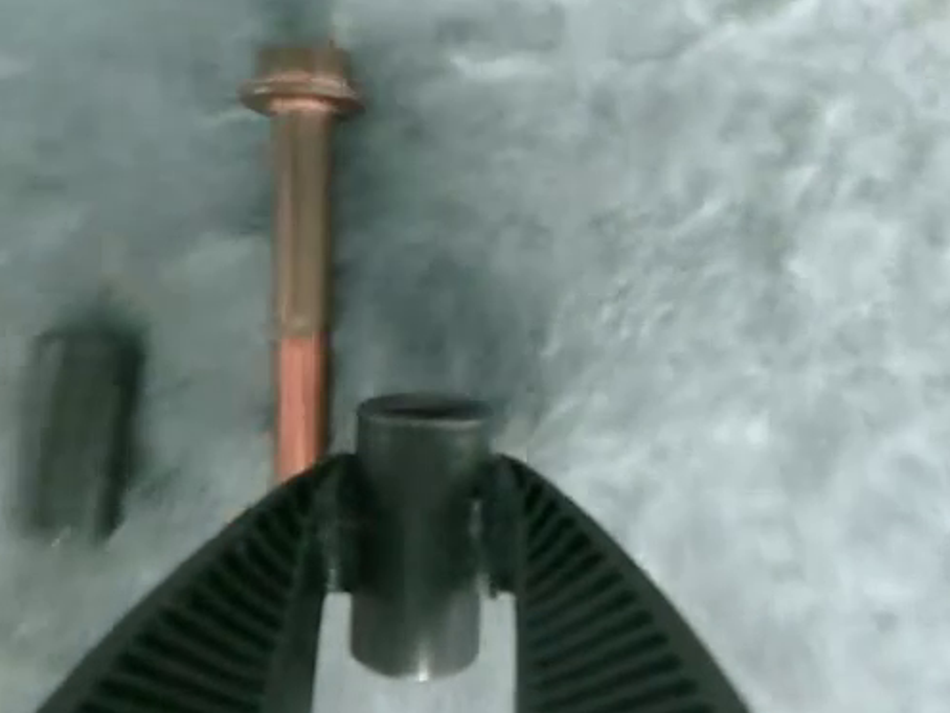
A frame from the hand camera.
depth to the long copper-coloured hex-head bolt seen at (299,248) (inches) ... 5.9
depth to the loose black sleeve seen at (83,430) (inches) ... 6.0
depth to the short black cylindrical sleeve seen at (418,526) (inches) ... 4.5
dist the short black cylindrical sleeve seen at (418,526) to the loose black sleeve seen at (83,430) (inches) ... 2.9
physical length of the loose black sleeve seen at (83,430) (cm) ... 4.0
